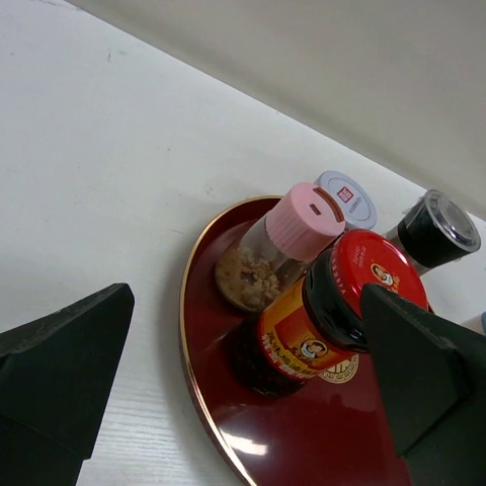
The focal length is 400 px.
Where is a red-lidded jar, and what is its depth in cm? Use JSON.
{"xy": [310, 329], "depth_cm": 22.8}
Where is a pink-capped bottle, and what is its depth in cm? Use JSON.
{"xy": [265, 262], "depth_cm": 29.1}
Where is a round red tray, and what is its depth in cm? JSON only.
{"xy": [326, 434], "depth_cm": 30.4}
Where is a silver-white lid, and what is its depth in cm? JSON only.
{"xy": [355, 203], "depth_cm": 32.6}
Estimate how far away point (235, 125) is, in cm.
47.9
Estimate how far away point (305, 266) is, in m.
0.286
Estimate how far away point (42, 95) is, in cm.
34.6
